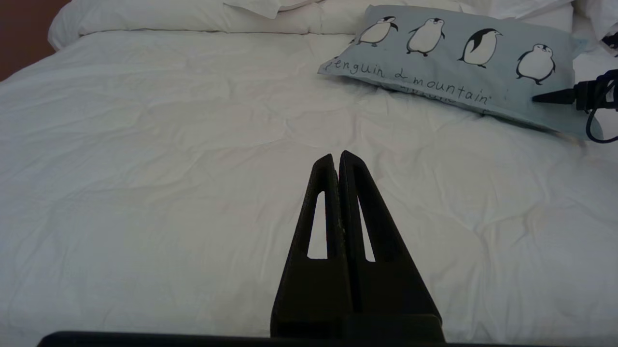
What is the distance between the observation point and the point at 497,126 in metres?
0.67

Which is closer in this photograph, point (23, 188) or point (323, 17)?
point (23, 188)

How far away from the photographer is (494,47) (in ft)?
2.18

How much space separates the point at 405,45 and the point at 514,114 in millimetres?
273

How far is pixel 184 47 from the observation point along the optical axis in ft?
2.88

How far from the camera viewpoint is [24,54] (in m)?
1.48

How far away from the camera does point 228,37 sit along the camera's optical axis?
96.0cm

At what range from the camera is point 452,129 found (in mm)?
647

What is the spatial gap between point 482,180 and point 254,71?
573 millimetres

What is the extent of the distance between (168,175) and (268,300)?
0.25 m

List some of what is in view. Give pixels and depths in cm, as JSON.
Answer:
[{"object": "penguin pillow", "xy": [459, 52], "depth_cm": 67.3}]

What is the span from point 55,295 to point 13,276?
59 millimetres

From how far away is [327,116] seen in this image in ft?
2.13

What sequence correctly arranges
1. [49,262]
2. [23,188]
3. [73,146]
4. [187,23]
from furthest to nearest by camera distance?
[187,23] > [73,146] > [23,188] > [49,262]

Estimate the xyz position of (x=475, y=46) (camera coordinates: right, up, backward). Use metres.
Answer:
(0.356, 0.285, -0.673)

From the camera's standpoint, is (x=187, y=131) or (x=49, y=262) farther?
(x=187, y=131)

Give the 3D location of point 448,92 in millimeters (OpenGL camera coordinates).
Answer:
(301, 186, -681)

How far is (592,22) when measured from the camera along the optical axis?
1009mm
